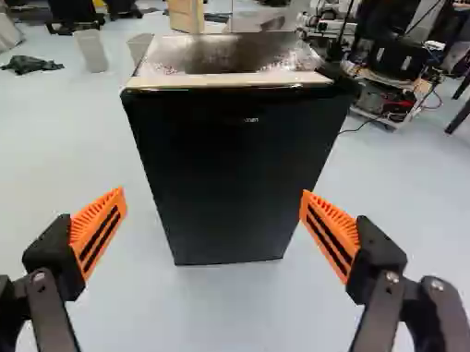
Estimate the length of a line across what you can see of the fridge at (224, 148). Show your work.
Physical span ≈ 46.7 cm
Opposite edges: (137, 151), (333, 145)
Span in pixels = sqrt((333 - 137)^2 + (151 - 145)^2) = 196 px
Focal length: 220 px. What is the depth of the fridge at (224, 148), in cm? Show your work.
Depth = focal length * physical span / span in pixels = 220 * 46.7 / 196 = 52.4 cm
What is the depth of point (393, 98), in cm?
154.6
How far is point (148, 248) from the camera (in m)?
1.005
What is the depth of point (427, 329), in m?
0.095
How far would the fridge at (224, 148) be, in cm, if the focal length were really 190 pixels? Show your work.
Depth = focal length * physical span / span in pixels = 190 * 46.7 / 196 = 45.3 cm
